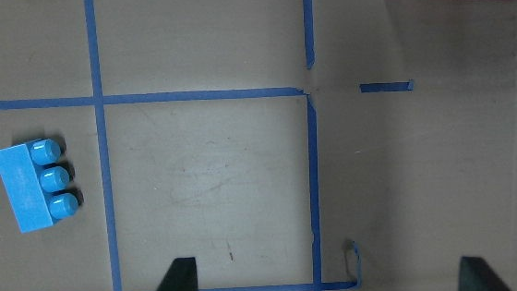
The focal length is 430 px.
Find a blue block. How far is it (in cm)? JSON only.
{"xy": [39, 197], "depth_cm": 46.8}
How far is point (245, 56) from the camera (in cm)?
48.2
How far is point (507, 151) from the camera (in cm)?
50.5
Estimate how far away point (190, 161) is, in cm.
49.7
